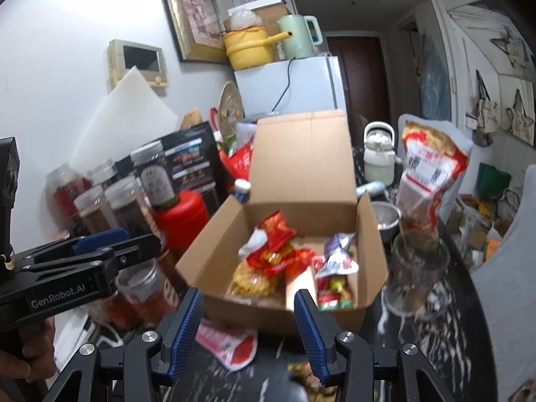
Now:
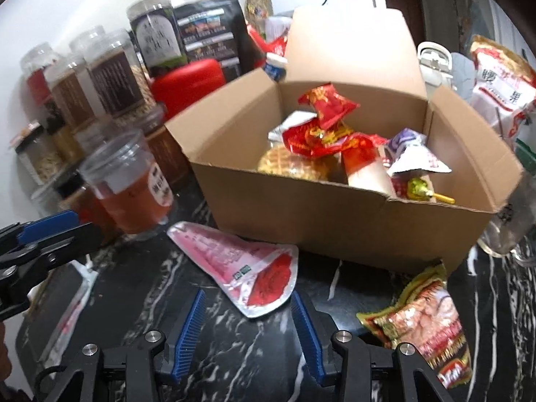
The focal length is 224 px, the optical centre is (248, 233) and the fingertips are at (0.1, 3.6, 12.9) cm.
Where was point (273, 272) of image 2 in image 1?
[244, 345]
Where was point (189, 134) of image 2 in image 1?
[189, 270]
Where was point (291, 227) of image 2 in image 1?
[251, 322]
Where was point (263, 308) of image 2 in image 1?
[239, 365]
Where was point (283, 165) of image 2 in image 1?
[248, 277]
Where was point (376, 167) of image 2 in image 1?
[308, 274]
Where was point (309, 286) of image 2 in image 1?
[264, 352]
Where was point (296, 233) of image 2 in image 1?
[256, 324]
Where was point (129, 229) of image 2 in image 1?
[150, 320]
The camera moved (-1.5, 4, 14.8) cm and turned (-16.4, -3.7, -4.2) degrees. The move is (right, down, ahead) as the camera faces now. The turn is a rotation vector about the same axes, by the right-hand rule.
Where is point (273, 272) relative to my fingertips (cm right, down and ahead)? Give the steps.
Match in image 1: (244, 345)
Lens distortion: too large to triangulate
Depth by eye: about 18.0 cm
Right of the camera = (x - centre x) * depth / focal length = (273 - 248) * 18.0 / 224 = 2.0 cm
Down from the camera = (y - centre y) * depth / focal length = (272 - 233) * 18.0 / 224 = 3.1 cm
From the fingertips = (right, down, depth) - fingertips = (2.0, 3.1, 18.0) - (0.1, 3.6, 12.9) = (1.9, -0.5, 5.1) cm
Between the fingers? no
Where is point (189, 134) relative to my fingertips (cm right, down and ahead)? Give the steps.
Match in image 1: (189, 270)
Lens distortion: too large to triangulate
Depth by eye: about 17.1 cm
Right of the camera: about -5.0 cm
Down from the camera: about -8.4 cm
From the fingertips = (right, down, depth) - fingertips = (-5.0, -8.4, 17.1) - (0.1, 3.6, 12.9) = (-5.1, -12.0, 4.2) cm
Between the fingers? no
